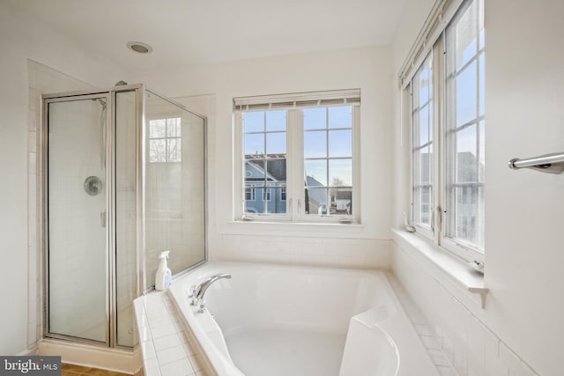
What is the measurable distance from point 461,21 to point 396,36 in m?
0.99

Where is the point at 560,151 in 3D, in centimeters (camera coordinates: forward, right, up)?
(53, 56, 7)

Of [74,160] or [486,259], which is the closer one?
[486,259]

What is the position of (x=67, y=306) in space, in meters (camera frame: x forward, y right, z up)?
(1.89, -1.55, -0.86)

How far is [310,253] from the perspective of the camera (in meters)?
2.25

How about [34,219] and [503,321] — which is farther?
[34,219]

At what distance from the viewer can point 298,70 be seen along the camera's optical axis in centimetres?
228

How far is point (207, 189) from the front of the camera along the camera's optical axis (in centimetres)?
245

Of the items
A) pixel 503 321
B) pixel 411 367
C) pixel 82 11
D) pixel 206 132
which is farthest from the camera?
pixel 206 132

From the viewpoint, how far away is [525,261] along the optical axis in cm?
62

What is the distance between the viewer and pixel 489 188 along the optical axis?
30.4 inches

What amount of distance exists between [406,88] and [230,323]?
7.02 feet

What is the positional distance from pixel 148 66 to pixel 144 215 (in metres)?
1.58

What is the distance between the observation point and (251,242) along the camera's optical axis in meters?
2.37

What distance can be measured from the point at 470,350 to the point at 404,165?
50.1 inches

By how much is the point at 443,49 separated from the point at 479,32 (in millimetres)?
311

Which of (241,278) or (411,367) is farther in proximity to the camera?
(241,278)

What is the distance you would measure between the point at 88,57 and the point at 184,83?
769 millimetres

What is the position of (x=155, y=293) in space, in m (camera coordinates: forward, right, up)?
(1.70, -0.82, -0.69)

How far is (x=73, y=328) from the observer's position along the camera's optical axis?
1857mm

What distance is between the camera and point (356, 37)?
6.70 ft

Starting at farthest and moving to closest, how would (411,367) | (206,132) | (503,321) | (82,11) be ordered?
(206,132) > (82,11) > (411,367) > (503,321)

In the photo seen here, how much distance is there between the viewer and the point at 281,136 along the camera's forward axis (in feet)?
7.89
